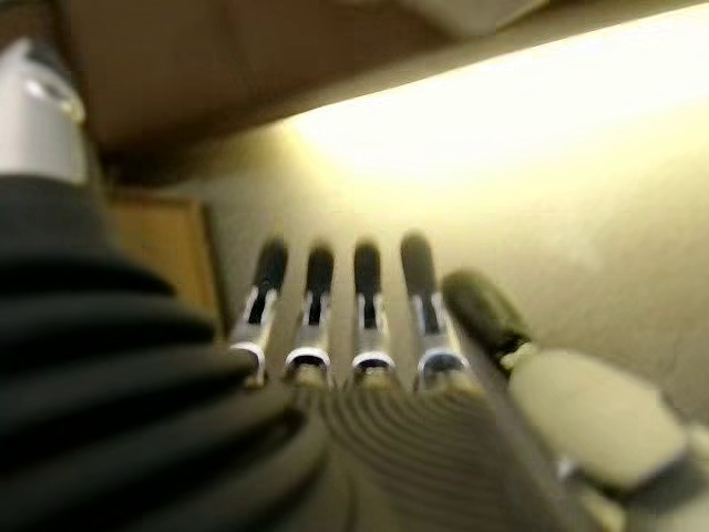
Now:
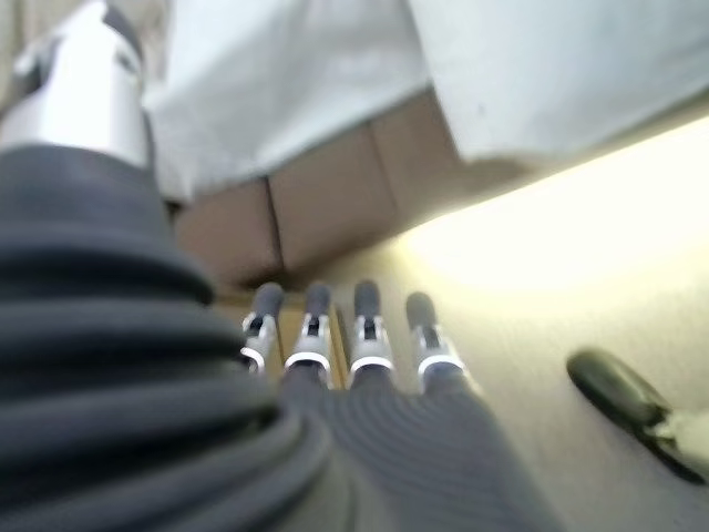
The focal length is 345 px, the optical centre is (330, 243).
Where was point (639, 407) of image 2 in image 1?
[499, 332]
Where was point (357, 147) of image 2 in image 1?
out of view
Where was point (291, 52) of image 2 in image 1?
out of view
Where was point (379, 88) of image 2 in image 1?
out of view
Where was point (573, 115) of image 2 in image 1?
out of view
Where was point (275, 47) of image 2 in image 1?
out of view
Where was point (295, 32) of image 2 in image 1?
out of view
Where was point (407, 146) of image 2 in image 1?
out of view
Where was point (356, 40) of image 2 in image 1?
out of view
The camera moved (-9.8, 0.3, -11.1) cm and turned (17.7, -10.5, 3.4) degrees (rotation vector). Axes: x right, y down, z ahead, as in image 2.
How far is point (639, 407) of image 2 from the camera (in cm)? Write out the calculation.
Match in image 1: (499, 332)
Lens distortion: too large to triangulate
Estimated depth ≈ 41.0 cm
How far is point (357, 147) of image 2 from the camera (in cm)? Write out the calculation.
Match in image 1: out of view, so can't triangulate
Estimated depth ≈ 45.8 cm
